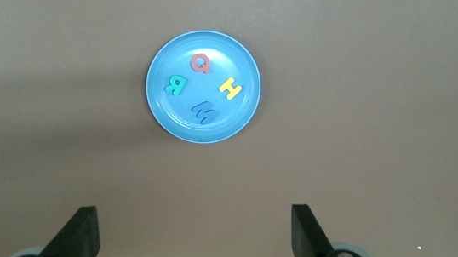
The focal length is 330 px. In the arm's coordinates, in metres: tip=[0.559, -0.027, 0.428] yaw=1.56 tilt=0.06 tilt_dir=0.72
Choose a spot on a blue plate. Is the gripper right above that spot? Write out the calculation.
Blue plate: at (203, 88)
Where the gripper would land: (198, 84)
Offset right in the picture ≈ 0.007 m
Offset up in the picture ≈ -0.007 m
Picture right, in the arm's axes = (cos(yaw), sin(yaw)) = (cos(1.56), sin(1.56)) = (0.011, 1.000)
Picture up, in the arm's axes = (-sin(yaw), cos(yaw)) = (-1.000, 0.011)
Move = offset right × picture right + offset up × picture up = 0.007 × (0.011, 1.000) + (-0.007) × (-1.000, 0.011) = (0.007, 0.007) m
Target = tip + move = (0.559, -0.027) + (0.007, 0.007) = (0.566, -0.020) m
Length of the move = √(0.007² + 0.007²) = 0.010 m
Lined up (within 0.02 m)? 0.010 < 0.02, so yes
